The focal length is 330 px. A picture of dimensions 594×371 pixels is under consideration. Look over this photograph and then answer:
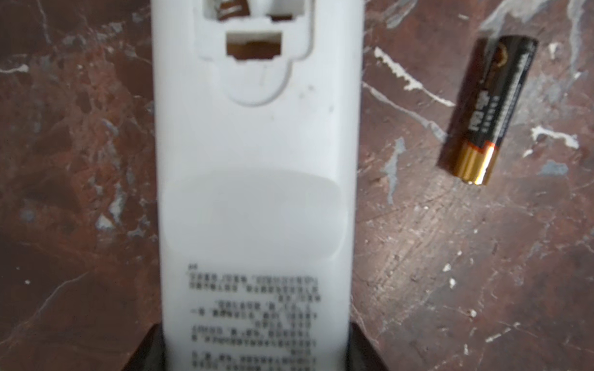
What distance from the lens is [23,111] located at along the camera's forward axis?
10.5 centimetres

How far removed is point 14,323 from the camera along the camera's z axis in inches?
5.02

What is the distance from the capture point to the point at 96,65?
0.337ft

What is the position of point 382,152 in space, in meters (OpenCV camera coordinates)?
(0.029, -0.011, 0.117)

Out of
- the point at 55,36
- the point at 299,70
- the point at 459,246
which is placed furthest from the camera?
the point at 459,246

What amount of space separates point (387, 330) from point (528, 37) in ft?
0.343

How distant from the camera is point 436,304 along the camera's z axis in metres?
0.134

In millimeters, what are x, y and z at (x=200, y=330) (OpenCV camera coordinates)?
(-21, 28, 69)

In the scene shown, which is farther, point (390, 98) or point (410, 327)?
point (410, 327)

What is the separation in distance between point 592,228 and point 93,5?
186 millimetres

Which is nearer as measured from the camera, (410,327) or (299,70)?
(299,70)

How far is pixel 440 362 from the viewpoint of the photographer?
0.461ft

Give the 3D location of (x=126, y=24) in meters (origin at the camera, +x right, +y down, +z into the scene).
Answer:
(-0.058, -0.051, 0.100)

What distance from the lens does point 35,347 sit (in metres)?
0.131

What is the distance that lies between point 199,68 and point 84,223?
0.292 ft

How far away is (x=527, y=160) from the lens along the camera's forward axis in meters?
0.120

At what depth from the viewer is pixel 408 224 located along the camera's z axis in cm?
12.4

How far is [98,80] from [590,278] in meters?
0.187

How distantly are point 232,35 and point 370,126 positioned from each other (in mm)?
63

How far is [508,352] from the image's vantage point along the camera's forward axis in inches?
5.54

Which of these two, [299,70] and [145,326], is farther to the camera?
[145,326]

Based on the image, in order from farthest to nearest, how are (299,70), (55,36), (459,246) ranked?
(459,246)
(55,36)
(299,70)

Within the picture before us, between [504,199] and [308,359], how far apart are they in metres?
0.091
